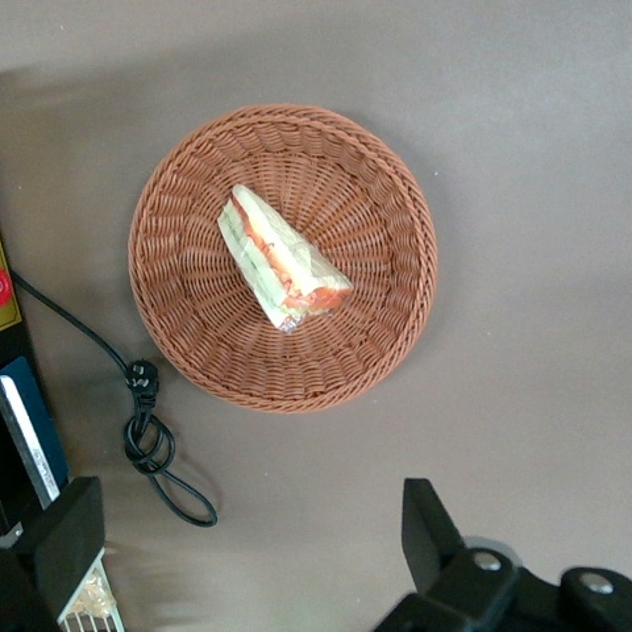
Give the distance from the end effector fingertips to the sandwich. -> 11 inches.
